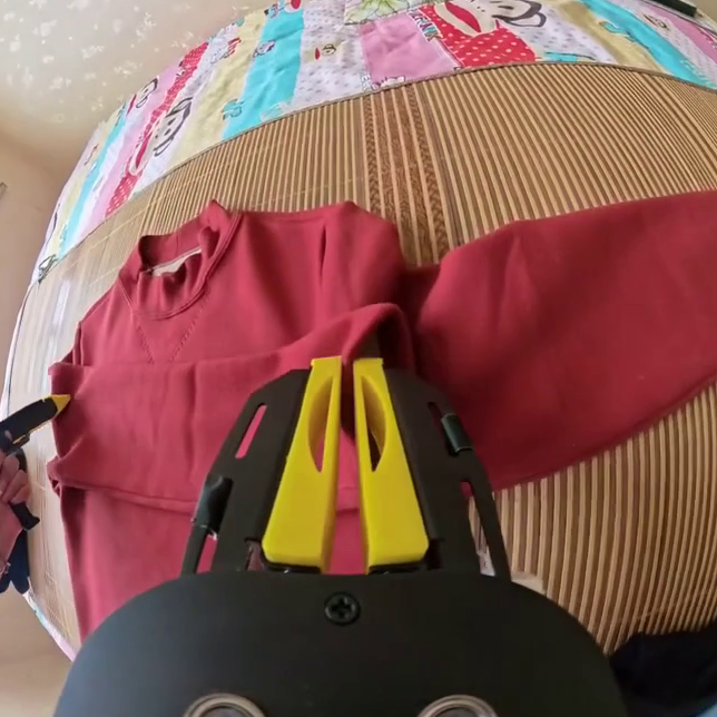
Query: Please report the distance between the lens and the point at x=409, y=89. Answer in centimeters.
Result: 30.5 cm.
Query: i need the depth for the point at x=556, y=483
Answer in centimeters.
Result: 18.0 cm.
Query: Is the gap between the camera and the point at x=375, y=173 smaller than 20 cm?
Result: No.
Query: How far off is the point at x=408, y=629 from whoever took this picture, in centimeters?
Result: 4.1 cm.
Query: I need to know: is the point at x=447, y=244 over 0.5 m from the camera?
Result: No.
